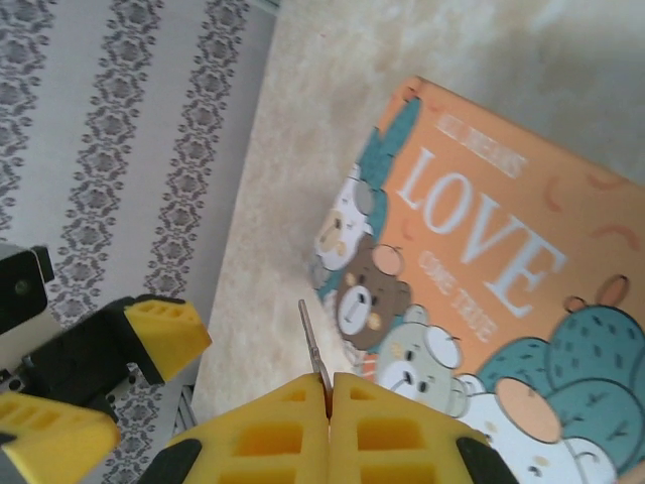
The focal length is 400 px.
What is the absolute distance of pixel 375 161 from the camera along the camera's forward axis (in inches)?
8.18

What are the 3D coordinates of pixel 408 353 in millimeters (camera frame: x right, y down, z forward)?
(35, 44, 163)

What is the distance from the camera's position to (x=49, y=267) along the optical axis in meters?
0.237

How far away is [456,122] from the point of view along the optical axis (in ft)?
0.534

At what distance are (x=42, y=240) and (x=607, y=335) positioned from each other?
0.708m

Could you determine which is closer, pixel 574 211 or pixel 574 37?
pixel 574 211

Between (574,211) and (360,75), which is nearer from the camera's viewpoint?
(574,211)

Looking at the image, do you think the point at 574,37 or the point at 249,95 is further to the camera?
the point at 249,95

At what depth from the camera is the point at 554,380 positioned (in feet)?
0.368

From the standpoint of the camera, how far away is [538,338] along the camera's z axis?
11.8cm

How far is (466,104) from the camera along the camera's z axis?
0.160 meters

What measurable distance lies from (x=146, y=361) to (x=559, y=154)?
26.4cm

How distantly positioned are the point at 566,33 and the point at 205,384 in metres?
0.617

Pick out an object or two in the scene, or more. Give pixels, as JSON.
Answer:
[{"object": "small key", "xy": [310, 348]}]

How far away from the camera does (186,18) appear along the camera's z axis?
25.82 inches

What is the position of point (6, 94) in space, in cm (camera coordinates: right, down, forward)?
(-45.0, -21.6, 55.8)

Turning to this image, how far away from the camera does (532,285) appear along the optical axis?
0.403ft

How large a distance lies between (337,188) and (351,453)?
33.4cm
